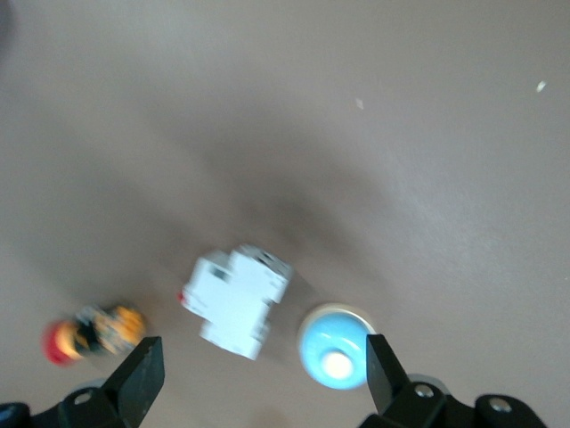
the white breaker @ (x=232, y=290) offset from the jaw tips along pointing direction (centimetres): 10.1
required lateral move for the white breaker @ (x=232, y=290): left
